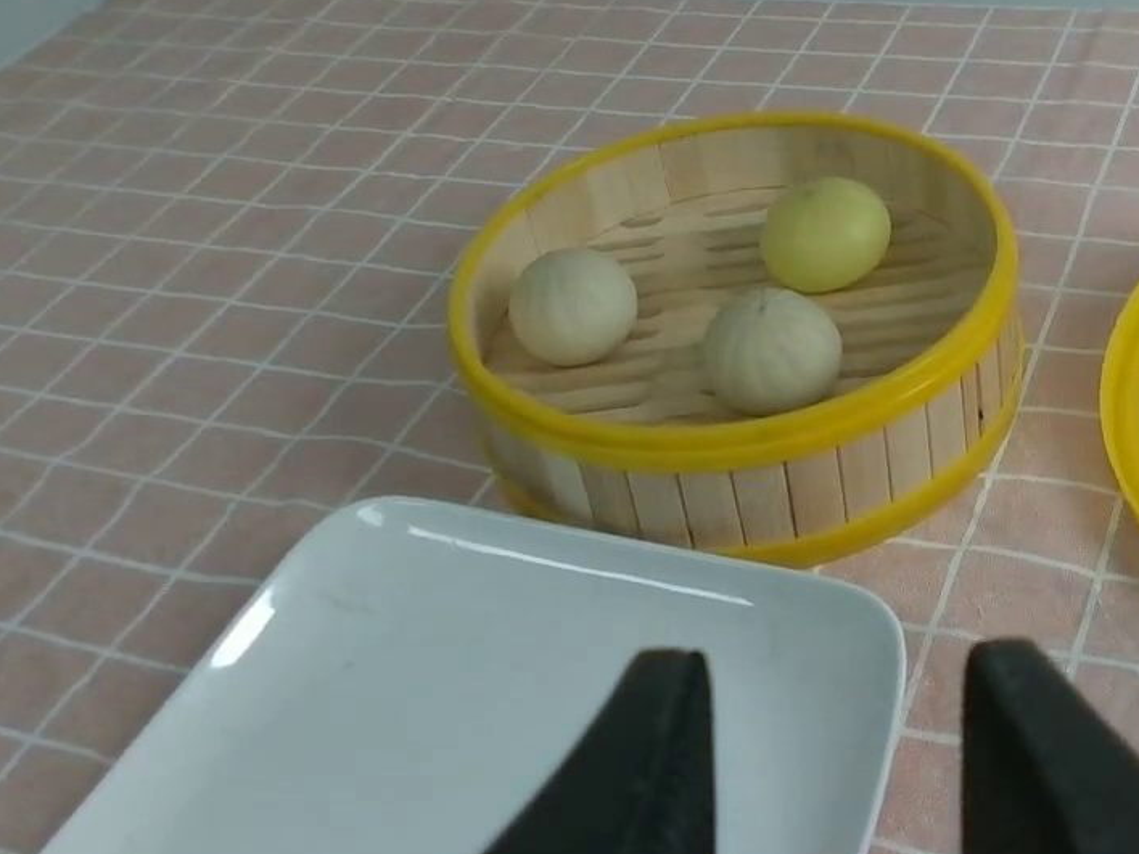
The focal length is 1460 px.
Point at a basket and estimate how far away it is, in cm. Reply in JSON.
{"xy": [623, 457], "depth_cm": 49.4}
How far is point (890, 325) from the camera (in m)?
0.581
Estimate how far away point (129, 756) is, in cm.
47.7
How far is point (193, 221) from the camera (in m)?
0.782
